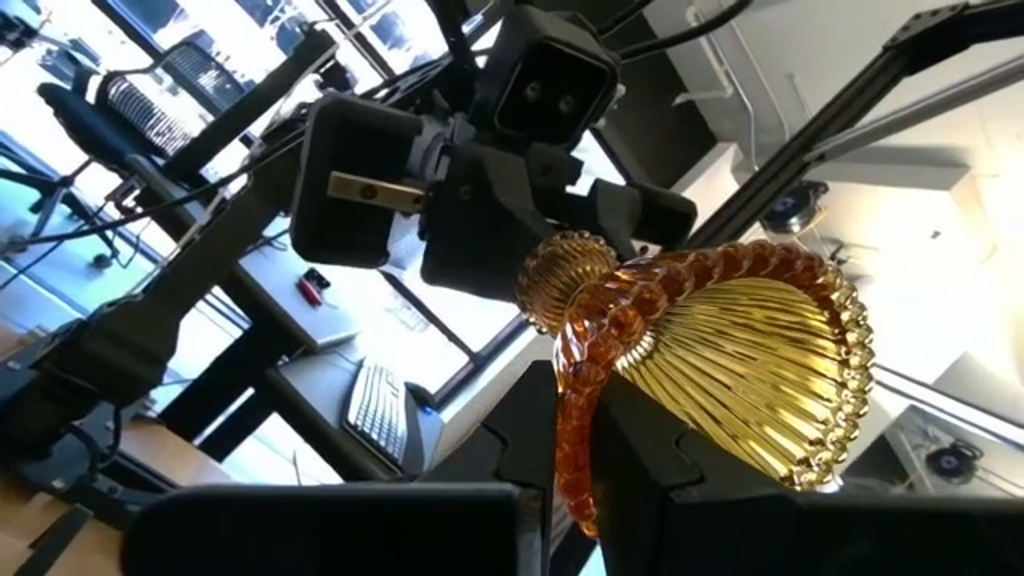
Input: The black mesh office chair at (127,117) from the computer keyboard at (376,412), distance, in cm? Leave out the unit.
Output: 232.1
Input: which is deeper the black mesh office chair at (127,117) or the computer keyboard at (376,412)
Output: black mesh office chair
